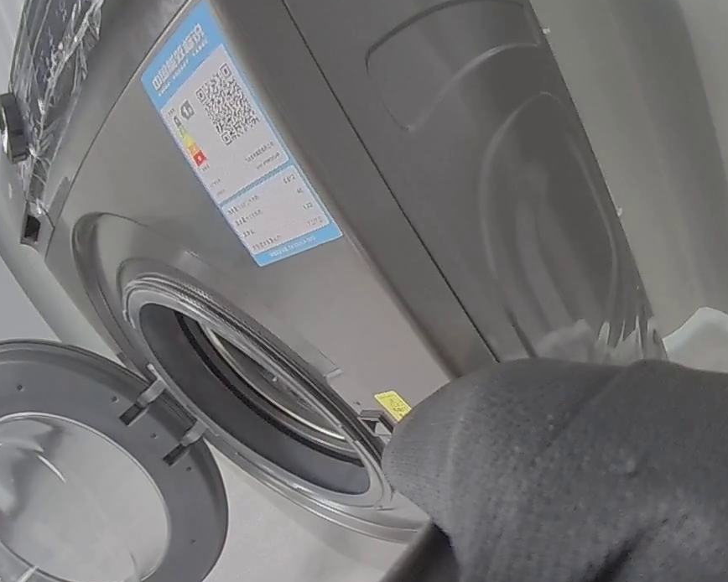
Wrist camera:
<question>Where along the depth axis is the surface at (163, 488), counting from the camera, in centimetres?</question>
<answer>About 58.5 centimetres.</answer>
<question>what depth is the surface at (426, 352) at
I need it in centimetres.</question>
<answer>About 21.0 centimetres.</answer>
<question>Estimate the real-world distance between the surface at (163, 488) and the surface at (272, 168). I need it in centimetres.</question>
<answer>About 56.6 centimetres.</answer>
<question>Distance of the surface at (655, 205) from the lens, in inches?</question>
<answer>About 23.2 inches.</answer>
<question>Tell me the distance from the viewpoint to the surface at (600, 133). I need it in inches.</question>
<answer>About 21.3 inches.</answer>
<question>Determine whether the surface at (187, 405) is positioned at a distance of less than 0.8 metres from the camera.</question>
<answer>Yes.</answer>
